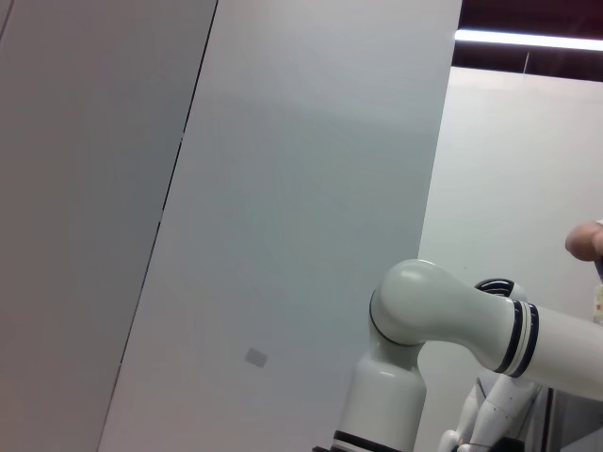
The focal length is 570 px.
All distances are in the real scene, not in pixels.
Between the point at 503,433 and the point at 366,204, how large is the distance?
1.346 metres

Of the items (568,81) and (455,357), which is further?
(568,81)

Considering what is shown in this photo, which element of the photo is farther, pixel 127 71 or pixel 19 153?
pixel 127 71

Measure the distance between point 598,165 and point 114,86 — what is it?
275.0cm

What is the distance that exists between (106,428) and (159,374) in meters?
0.106

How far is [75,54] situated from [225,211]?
332 mm

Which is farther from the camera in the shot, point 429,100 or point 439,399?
point 439,399

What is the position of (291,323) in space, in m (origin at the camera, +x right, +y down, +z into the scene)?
(-0.005, 0.139, 0.838)

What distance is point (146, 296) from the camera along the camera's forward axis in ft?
2.877

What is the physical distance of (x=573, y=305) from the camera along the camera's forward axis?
8.958 feet

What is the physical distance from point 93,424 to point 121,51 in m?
0.509

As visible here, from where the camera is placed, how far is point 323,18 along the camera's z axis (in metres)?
0.944

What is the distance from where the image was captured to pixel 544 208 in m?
2.852

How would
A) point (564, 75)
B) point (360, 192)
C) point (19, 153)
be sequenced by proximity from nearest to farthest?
point (19, 153), point (360, 192), point (564, 75)

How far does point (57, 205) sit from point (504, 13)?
156.15 inches

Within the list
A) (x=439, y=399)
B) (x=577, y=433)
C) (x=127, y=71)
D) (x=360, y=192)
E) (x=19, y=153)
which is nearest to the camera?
(x=19, y=153)

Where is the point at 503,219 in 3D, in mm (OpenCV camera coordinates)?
(1034, -45, 2869)

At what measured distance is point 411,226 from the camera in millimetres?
850

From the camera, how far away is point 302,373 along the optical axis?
81.8 centimetres

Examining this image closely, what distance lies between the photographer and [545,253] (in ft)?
9.193

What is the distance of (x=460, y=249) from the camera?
2.860m

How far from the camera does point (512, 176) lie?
9.569 ft

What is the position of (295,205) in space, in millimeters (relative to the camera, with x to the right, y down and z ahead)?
(0, -36, 880)
